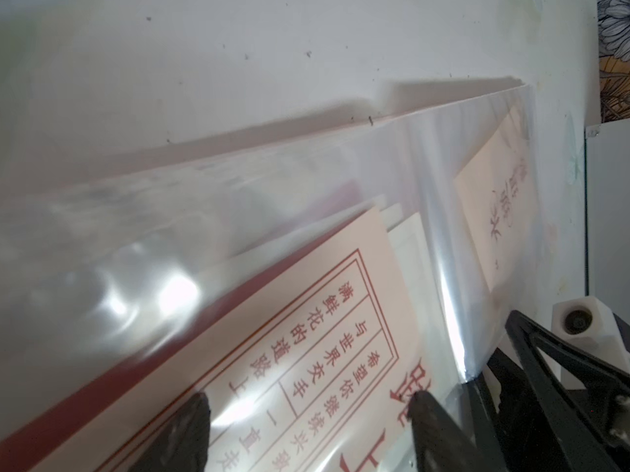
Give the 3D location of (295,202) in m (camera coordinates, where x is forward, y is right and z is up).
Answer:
(0.127, -0.008, 0.012)

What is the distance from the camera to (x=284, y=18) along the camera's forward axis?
123mm

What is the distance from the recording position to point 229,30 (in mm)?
108

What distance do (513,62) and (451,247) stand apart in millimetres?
183

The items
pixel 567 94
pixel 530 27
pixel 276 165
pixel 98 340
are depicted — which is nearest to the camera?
pixel 98 340

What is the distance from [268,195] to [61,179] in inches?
2.34

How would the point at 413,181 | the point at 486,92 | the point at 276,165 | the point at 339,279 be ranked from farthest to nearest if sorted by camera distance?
the point at 486,92 → the point at 413,181 → the point at 339,279 → the point at 276,165

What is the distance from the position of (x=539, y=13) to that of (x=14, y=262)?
1.445 feet

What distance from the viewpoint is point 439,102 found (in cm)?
19.7

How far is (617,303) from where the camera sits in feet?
1.378

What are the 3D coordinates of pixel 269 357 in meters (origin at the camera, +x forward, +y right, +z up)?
(0.120, -0.016, -0.041)

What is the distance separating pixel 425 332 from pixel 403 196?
0.240ft

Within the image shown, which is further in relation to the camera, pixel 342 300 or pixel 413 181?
pixel 413 181

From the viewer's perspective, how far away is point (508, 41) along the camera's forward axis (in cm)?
27.0

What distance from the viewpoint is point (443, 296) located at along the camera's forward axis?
200 millimetres

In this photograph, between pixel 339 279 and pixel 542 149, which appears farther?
pixel 542 149

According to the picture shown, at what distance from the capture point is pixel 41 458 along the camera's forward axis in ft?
0.258

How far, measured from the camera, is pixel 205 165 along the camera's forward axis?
10.4 cm

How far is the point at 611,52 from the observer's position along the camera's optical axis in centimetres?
54.3

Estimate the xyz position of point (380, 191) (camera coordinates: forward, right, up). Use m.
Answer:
(0.160, 0.032, 0.020)

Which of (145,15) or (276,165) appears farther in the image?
(276,165)

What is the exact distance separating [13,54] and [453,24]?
22.5 centimetres

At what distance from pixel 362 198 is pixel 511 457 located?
0.171 metres
